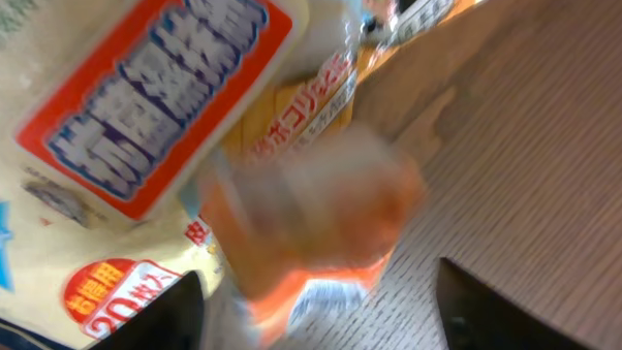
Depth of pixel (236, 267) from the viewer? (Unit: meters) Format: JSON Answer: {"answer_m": 0.116}
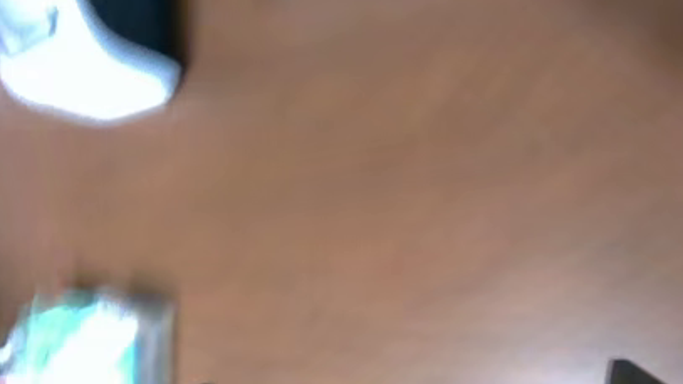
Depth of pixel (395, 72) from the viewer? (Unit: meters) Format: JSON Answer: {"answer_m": 0.238}
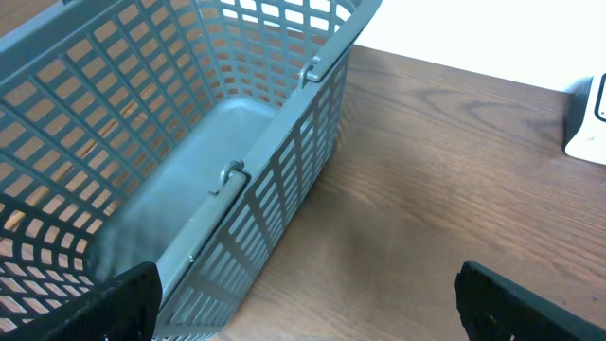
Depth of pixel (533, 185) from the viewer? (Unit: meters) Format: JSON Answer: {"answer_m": 0.464}
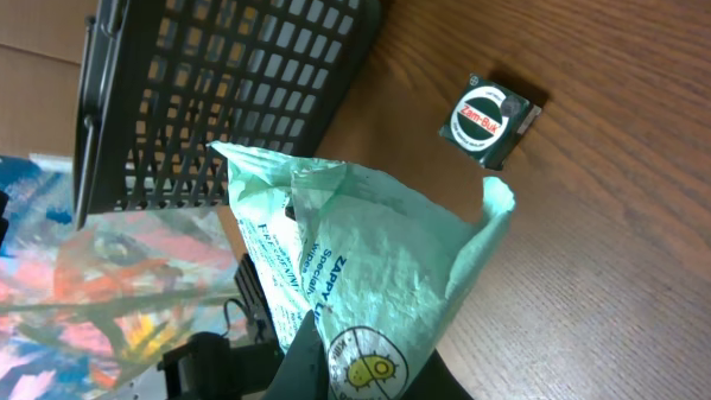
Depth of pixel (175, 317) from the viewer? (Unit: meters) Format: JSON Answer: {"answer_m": 1.217}
